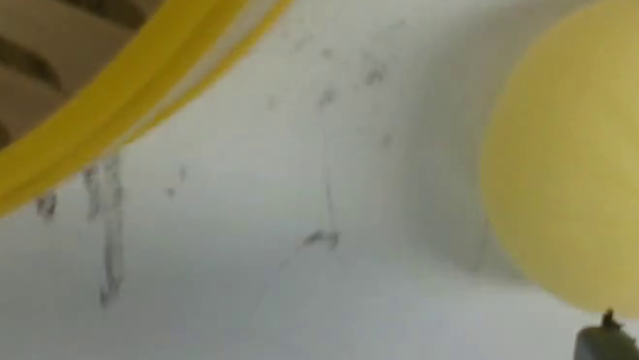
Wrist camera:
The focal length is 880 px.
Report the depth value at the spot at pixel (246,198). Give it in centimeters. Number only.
18.9
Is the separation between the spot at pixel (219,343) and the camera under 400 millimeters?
Yep.
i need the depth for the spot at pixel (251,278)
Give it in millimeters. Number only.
192
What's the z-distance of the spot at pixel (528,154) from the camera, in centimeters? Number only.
14.8
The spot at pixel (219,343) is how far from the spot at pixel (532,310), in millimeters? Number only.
69
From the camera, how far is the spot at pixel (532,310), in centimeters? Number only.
18.6
